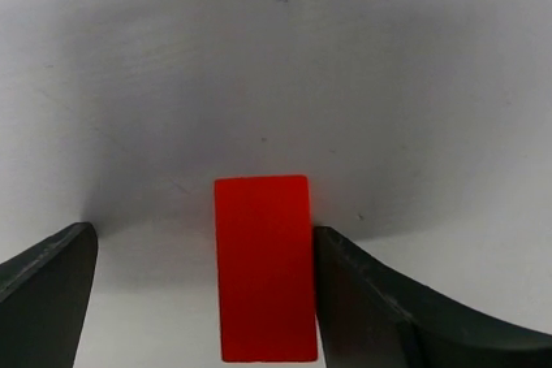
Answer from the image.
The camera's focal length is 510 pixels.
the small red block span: 0.049 meters
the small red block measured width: 0.025 meters
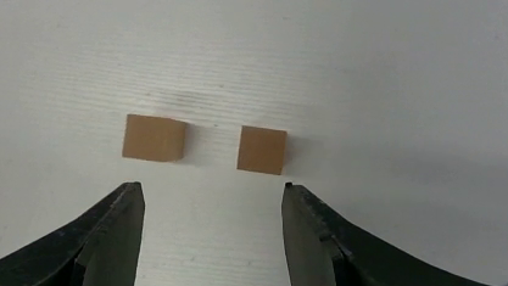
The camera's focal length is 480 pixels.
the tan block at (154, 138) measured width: 0.023 meters
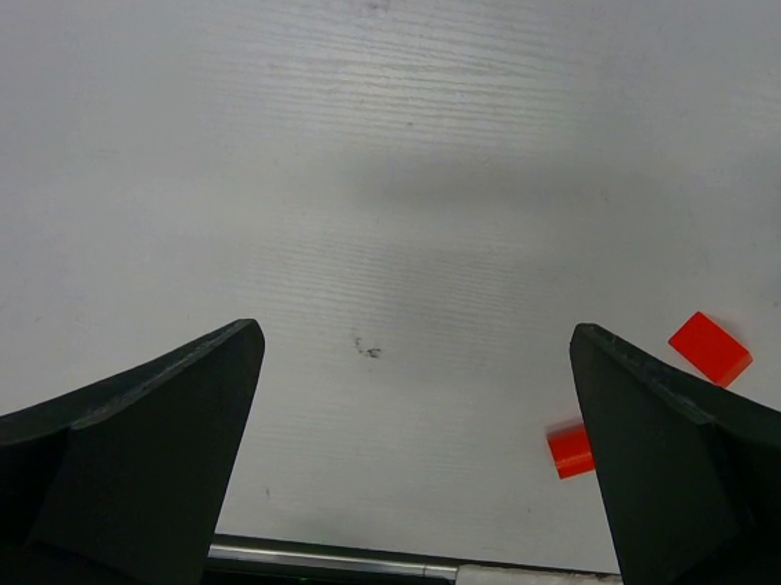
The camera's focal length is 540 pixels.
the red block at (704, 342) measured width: 0.025 meters
